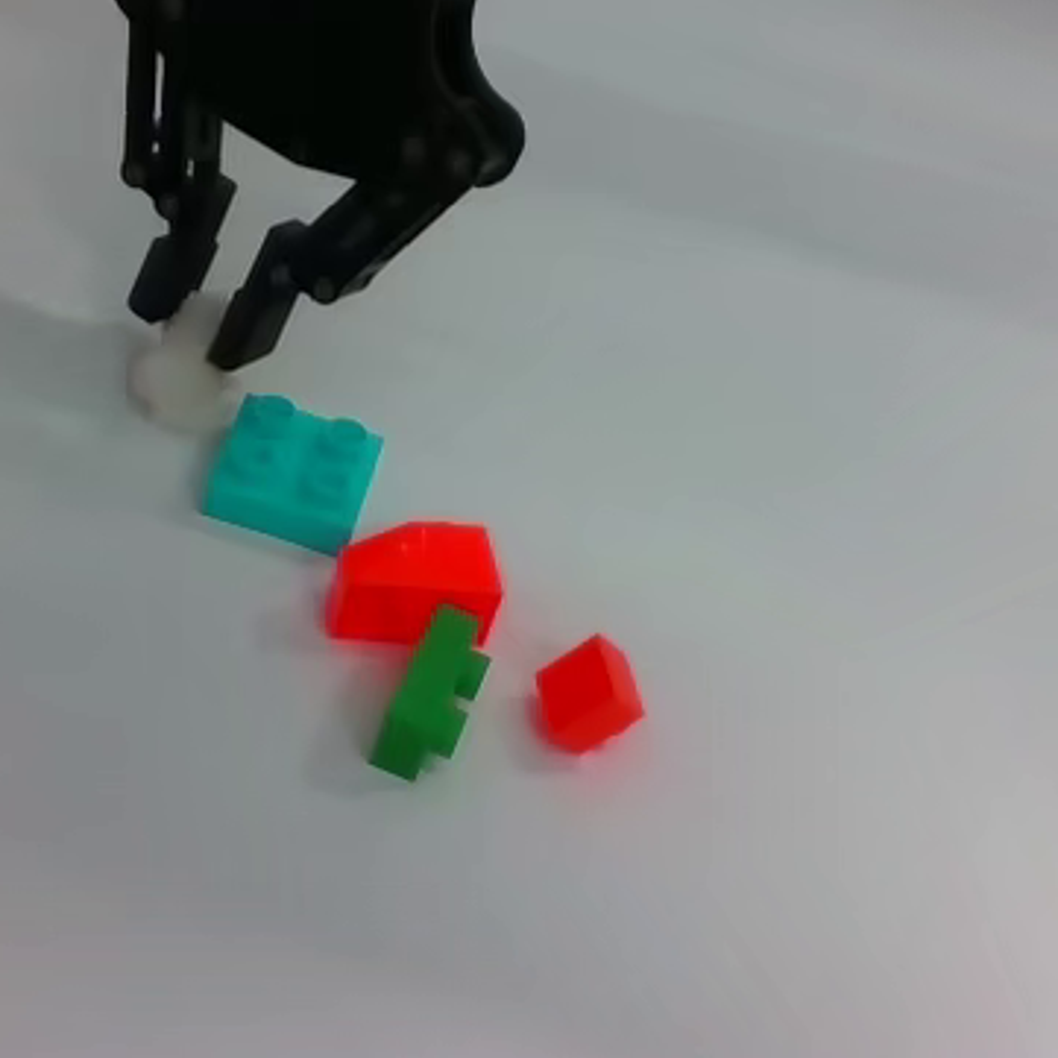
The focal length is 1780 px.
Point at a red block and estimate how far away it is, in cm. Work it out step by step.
Pixel: (414, 570)
Opposite edges: (335, 583), (499, 583)
Apparent span = 499 - 335 = 164 px
Actual span ≈ 3.1 cm
Distance from the camera = focal length × actual span / apparent span = 1780 × 3.1 / 164 = 33.6 cm
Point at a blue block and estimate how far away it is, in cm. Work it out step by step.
Pixel: (291, 476)
Opposite edges: (223, 449), (365, 496)
Apparent span = √((365 - 223)² + (496 - 449)²) = 150 px
Actual span ≈ 3.0 cm
Distance from the camera = focal length × actual span / apparent span = 1780 × 3.0 / 150 = 35.6 cm
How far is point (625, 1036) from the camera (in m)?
0.288
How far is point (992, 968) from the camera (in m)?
0.312
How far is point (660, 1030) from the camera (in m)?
0.290
